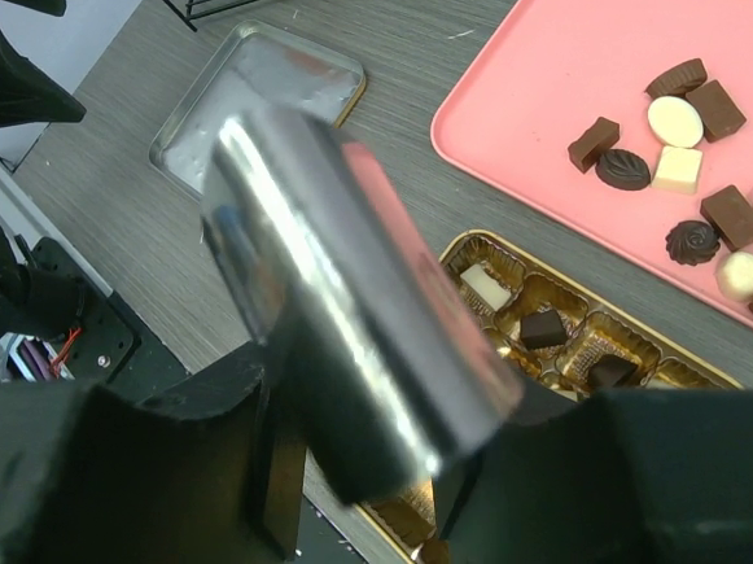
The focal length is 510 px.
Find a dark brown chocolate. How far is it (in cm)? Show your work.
Location: (726, 208)
Opposite edges: (714, 194), (752, 241)
Apparent size = sqrt((752 - 714)**2 + (241 - 194)**2) = 60 px
Real size ~ 3.5 cm
Distance from the camera = focal length * real size / apparent size = 510 * 3.5 / 60 = 29.8 cm
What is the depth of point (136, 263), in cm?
49.8
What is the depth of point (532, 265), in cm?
30.4
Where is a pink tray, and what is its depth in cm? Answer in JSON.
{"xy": [613, 12], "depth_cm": 38.6}
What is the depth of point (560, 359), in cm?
31.1
